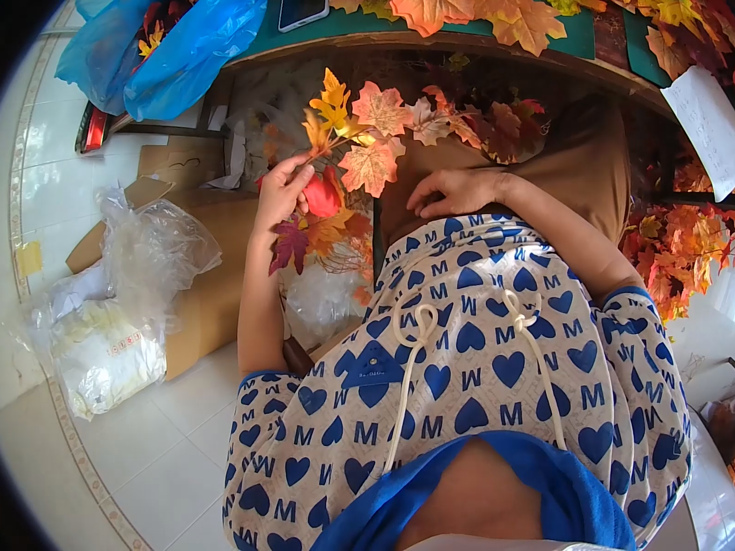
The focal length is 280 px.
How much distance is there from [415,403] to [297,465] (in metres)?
0.109

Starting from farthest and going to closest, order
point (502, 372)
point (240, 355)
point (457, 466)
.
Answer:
1. point (240, 355)
2. point (502, 372)
3. point (457, 466)

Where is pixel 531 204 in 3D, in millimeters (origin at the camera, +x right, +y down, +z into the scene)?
(190, -85, 284)

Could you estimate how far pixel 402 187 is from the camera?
455mm

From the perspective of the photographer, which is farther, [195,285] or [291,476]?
[195,285]

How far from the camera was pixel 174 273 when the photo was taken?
694 millimetres

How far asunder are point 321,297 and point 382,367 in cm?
88.7

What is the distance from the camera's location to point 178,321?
767mm

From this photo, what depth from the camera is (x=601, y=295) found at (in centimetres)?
24.9

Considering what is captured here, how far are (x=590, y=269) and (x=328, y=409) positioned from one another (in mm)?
320

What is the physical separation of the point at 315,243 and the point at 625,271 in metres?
0.463

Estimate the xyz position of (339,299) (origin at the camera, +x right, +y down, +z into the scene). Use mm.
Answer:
(-113, 96, 1119)

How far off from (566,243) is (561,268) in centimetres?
4.2

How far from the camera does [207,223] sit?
0.998m

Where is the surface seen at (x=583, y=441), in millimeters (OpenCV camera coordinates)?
(138, 110, 120)

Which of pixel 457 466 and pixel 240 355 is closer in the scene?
pixel 457 466

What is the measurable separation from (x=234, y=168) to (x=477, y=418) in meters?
1.508

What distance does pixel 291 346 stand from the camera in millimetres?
409

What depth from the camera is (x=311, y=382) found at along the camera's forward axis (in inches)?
9.80

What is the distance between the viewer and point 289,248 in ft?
1.338

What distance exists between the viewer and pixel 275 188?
1.235 ft

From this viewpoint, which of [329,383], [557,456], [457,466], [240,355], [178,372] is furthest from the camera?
[178,372]
